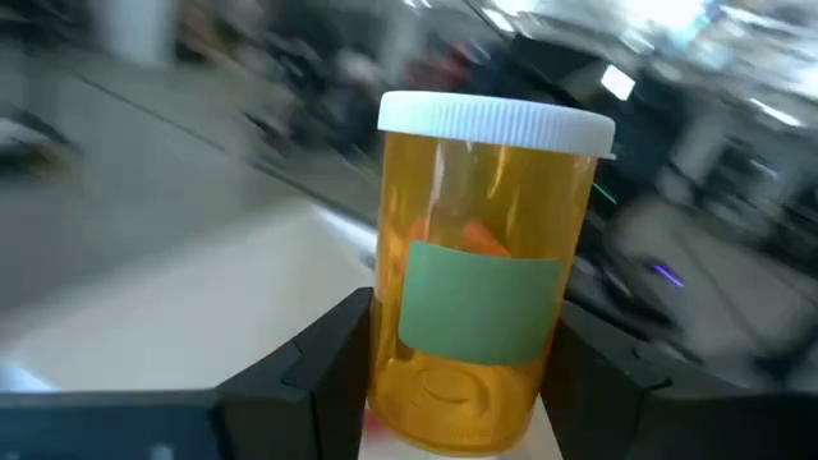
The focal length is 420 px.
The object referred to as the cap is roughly 4 centimeters long.
